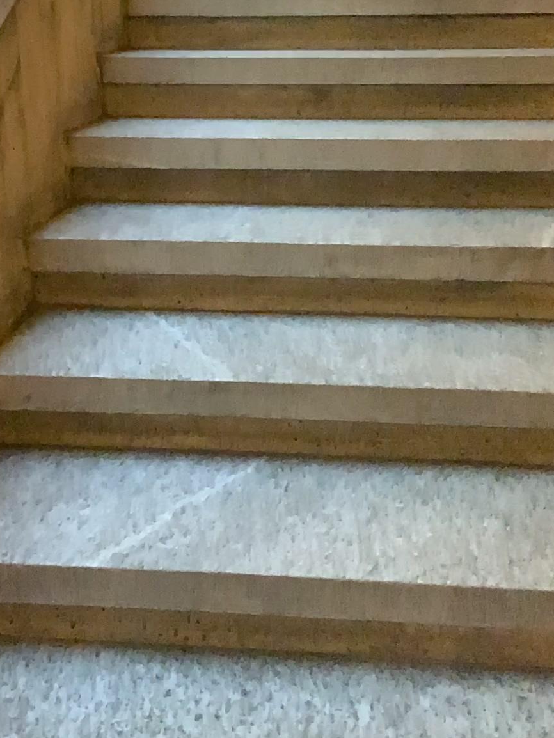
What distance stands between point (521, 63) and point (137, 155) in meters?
1.00

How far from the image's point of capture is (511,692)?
143 cm

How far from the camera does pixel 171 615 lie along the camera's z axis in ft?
4.90

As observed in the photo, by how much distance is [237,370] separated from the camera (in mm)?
1700

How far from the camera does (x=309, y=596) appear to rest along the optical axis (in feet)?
4.70

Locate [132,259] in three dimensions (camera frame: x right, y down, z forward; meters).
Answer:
(-0.29, -0.21, 2.00)

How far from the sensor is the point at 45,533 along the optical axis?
4.94ft

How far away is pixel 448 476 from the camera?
1.68 meters

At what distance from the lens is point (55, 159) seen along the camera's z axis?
85.2 inches

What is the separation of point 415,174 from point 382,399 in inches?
27.2

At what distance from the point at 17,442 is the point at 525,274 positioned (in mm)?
980

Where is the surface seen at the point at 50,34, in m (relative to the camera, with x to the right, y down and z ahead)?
(-0.48, -0.71, 2.10)

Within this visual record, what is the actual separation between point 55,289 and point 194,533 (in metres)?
0.73

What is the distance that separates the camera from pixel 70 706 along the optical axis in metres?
1.39

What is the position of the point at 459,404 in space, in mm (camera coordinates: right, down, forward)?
(292, 55, 1662)

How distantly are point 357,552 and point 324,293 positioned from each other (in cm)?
66

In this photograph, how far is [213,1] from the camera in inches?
110
